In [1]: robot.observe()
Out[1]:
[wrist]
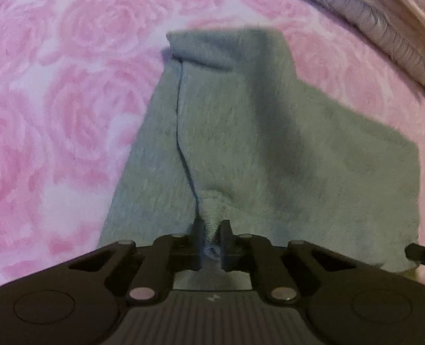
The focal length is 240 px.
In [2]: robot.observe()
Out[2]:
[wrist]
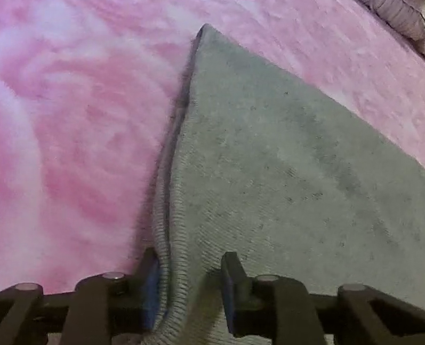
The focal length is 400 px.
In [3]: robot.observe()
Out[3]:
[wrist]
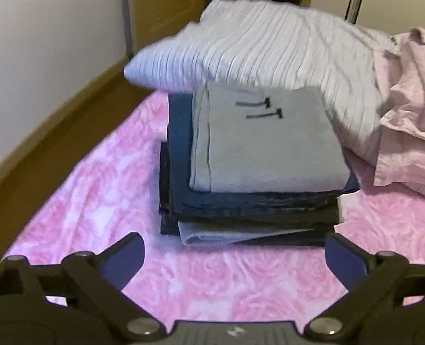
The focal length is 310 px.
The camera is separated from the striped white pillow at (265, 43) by 75.9 cm.
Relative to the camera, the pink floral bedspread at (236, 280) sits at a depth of 47.9 cm.
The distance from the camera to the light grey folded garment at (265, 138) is 45.0 cm.
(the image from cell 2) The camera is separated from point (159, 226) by 16.7 cm.
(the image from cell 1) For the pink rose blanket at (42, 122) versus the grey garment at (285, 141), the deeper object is the grey garment.
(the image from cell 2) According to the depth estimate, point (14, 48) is 18.3 cm from the camera.
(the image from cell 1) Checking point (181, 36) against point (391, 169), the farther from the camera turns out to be point (391, 169).
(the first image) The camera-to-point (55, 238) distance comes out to 12.9 cm.
